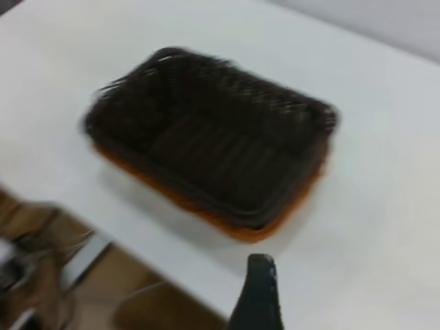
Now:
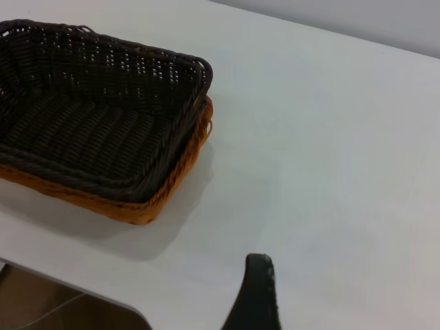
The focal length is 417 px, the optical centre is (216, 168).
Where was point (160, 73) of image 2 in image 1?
[289, 111]
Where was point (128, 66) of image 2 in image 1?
[261, 101]
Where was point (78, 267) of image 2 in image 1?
[191, 271]
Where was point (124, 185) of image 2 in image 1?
[246, 214]
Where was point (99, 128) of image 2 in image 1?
[225, 150]
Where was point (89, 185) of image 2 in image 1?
[215, 207]
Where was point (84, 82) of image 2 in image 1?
[219, 107]
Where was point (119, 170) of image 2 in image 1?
[238, 192]
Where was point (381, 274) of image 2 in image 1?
out of view
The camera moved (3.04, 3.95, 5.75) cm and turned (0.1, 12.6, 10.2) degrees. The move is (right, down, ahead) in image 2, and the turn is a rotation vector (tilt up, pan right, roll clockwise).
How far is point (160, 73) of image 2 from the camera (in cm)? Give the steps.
Same point in image 1: (289, 111)
Lens distortion: small
With the camera's turn undone = (289, 111) rotated by (-0.1, -12.6, -10.2) degrees = (186, 109)
Parallax in y = 109 - 73 = 36 px
Pixels from centre = 109 - 168 = -59 px
Depth = (focal length * move down - pixels from centre * move ahead) / parallax = (417 * 3.95 - (-59) * 5.75) / 36 = (1647.15 - (-339.25)) / 36 = 1986.4 / 36 = 55.2 cm
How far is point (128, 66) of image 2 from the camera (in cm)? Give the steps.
Same point in image 1: (261, 101)
Lens distortion: small
With the camera's turn undone = (261, 101) rotated by (-0.1, -12.6, -10.2) degrees = (157, 103)
Parallax in y = 103 - 66 = 37 px
Pixels from centre = 103 - 168 = -65 px
Depth = (focal length * move down - pixels from centre * move ahead) / parallax = (417 * 3.95 - (-65) * 5.75) / 37 = (1647.15 - (-373.75)) / 37 = 2020.9 / 37 = 54.6 cm
